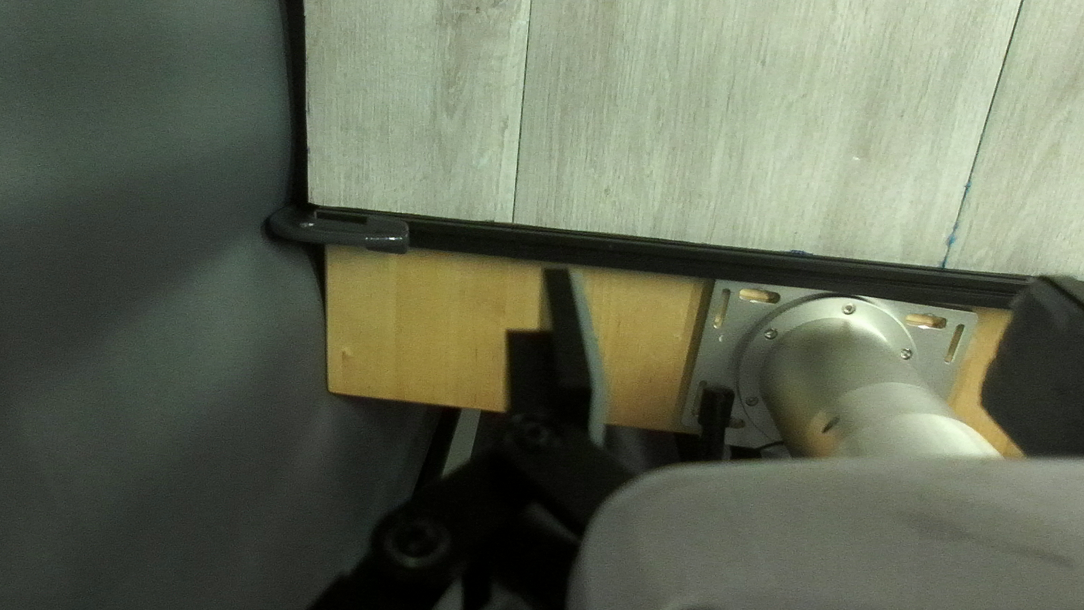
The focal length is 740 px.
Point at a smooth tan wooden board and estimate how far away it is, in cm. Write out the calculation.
Location: (765, 68)
Edge pixels: (527, 61), (990, 100)
Apparent size = √((990 − 527)² + (100 − 61)²) = 465 px
True size ≈ 30.3 cm
Depth = focal length × true size / apparent size = 740 × 30.3 / 465 = 48.2 cm
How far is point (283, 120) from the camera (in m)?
0.530
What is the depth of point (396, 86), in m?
0.520
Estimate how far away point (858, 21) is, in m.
0.472
